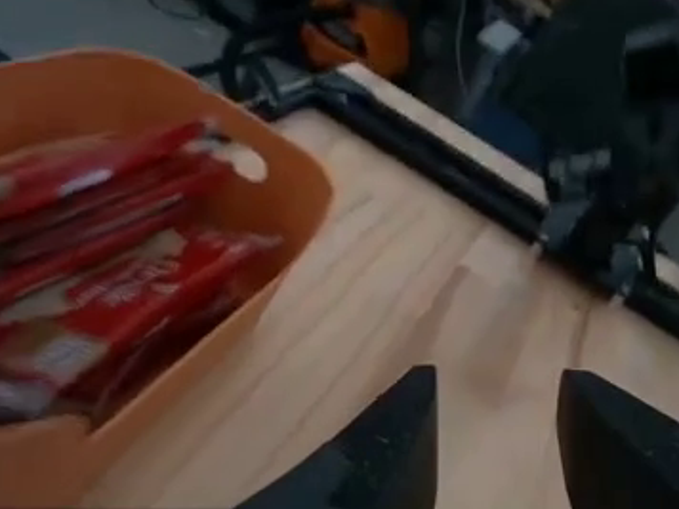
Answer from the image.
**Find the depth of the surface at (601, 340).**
23.5 inches.

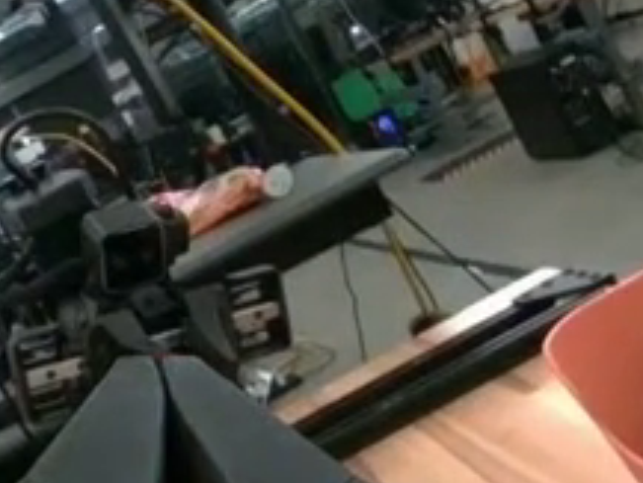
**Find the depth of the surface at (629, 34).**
176.9 inches.

